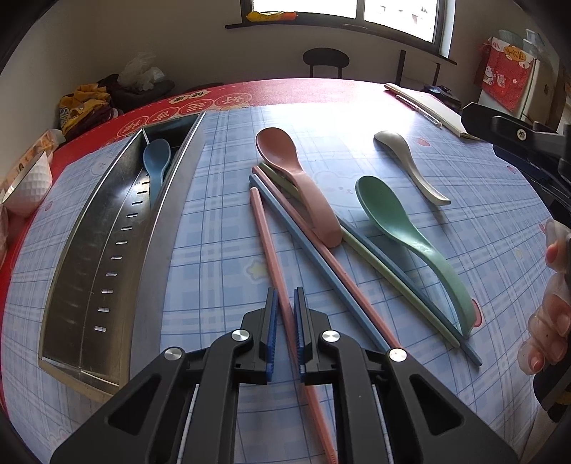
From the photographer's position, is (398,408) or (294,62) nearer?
(398,408)

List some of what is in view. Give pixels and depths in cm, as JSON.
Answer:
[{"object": "green spoon", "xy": [403, 228], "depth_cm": 14.8}, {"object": "blue chopstick", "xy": [305, 246], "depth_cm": 15.0}, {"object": "blue spoon", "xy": [157, 161], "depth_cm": 20.6}, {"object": "long metal tray", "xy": [171, 200], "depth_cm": 14.4}, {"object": "pink chopstick", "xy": [266, 243], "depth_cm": 15.1}, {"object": "green chopstick", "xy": [392, 282], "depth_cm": 13.3}]

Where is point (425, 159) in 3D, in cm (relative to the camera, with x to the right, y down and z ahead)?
(18.3, -10.1, 22.8)

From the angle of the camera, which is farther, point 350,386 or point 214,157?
point 214,157

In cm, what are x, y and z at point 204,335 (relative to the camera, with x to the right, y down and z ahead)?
(-4.8, 5.9, 11.7)

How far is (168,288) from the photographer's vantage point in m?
0.134

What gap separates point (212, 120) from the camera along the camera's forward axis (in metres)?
0.290

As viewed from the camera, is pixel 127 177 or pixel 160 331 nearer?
pixel 160 331

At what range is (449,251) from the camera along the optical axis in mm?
147

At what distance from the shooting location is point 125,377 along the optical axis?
2.53 inches

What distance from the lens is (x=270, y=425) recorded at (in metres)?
0.086

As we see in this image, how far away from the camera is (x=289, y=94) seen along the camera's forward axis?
1.160ft

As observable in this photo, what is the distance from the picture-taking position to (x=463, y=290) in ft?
0.353

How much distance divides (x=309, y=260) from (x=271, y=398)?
9.1cm

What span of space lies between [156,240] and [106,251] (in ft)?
0.295

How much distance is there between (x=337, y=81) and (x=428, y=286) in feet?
1.709

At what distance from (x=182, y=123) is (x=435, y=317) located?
1.031ft

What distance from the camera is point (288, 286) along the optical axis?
0.137 metres
